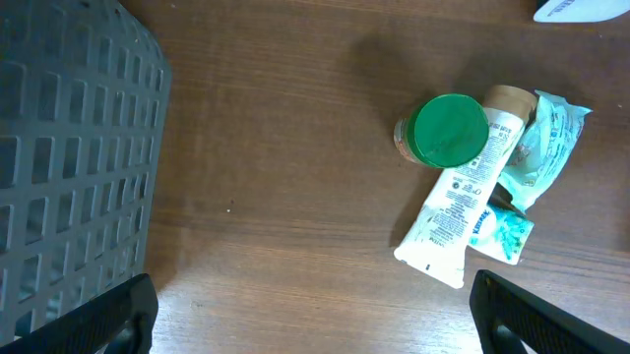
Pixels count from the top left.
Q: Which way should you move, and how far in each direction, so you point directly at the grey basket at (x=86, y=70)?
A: 147 millimeters left / 45 millimeters up
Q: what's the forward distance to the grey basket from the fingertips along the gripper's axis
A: 140 millimeters
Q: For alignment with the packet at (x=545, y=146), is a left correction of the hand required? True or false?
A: false
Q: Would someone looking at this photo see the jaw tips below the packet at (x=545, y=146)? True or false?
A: true
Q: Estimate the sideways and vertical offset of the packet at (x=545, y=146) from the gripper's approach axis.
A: 226 millimeters right / 37 millimeters down
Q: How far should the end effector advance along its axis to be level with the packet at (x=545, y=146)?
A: 224 millimeters
